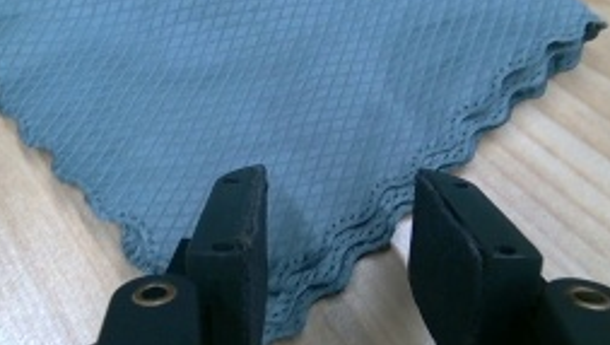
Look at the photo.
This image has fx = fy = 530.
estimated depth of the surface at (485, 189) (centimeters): 11.9
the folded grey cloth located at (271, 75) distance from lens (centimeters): 11.9
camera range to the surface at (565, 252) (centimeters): 11.6
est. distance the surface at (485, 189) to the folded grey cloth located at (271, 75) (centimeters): 5.5
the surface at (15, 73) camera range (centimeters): 11.9
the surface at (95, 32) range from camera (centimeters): 12.6
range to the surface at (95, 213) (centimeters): 10.7
